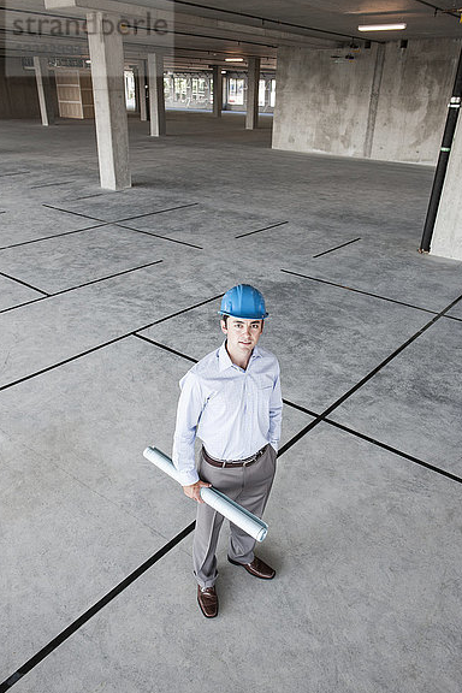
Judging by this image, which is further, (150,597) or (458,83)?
(458,83)

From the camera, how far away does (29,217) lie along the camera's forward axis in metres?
10.3

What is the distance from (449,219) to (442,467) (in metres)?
6.13

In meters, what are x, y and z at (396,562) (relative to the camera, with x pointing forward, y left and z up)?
(2.91, -0.97, -1.26)

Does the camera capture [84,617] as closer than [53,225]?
Yes

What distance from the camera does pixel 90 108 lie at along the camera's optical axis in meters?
40.2

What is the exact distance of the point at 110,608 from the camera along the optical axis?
8.48ft

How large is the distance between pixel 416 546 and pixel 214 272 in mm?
5260

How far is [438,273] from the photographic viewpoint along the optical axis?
312 inches

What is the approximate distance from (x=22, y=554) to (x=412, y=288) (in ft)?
20.3

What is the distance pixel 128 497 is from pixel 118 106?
11.9 m

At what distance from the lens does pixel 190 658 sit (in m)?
2.36

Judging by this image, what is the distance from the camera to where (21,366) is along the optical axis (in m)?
4.83

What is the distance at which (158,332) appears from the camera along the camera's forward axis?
18.3ft

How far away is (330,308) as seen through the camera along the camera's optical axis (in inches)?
253

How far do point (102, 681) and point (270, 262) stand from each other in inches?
260

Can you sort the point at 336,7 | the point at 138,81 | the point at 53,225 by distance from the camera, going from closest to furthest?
the point at 53,225, the point at 336,7, the point at 138,81

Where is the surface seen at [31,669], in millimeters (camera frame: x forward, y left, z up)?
(2312, 923, -1498)

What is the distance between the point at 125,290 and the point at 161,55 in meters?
25.5

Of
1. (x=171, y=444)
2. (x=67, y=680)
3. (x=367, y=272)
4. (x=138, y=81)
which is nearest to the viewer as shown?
(x=67, y=680)

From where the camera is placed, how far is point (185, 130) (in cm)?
3025

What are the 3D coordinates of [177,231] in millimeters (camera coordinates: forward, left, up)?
(9594, 1027, 2205)

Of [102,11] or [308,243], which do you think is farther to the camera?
[102,11]
